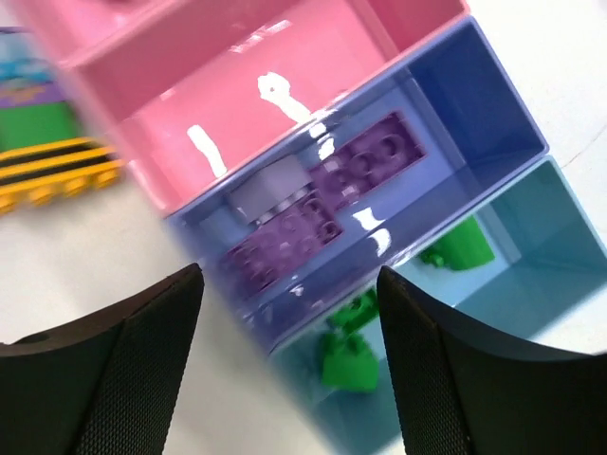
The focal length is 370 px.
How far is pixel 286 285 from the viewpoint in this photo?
0.776ft

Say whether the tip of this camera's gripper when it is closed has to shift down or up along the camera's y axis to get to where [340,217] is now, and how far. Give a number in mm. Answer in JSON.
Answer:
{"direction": "up", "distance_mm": 26}

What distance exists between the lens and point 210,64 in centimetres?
22.2

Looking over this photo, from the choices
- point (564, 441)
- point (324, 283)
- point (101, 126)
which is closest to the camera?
point (564, 441)

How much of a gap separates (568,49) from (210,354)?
0.315 metres

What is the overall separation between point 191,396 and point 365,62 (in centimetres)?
24.0

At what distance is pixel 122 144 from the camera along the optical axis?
15.5cm

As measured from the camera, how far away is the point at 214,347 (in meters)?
0.238

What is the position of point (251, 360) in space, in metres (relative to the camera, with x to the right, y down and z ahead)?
(-0.034, 0.083, 0.241)

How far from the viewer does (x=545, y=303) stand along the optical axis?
0.644ft

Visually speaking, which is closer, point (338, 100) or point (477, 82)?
point (338, 100)

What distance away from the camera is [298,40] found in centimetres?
22.7

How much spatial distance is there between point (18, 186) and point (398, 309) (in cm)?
17.8

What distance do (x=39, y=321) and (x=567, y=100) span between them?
374 millimetres

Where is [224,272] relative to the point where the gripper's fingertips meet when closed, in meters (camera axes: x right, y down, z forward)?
(-0.034, 0.004, 0.040)

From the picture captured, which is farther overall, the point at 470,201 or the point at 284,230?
the point at 284,230

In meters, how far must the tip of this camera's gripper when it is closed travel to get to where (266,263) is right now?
0.069

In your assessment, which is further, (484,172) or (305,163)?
(305,163)

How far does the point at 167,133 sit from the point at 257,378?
6.49 inches

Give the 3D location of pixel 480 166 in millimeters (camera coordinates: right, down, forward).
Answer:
(104, -39, 218)

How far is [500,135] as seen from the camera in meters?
0.196

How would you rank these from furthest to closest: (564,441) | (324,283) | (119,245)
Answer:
(119,245) > (324,283) > (564,441)

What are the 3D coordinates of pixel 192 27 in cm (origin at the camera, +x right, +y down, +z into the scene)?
(-5.4, -10.0, 17.9)

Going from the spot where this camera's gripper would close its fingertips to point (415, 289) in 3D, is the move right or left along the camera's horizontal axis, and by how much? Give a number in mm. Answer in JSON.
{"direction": "right", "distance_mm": 42}

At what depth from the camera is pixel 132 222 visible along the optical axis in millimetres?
227

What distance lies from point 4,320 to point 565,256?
33.2cm

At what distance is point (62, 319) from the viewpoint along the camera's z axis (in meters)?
0.226
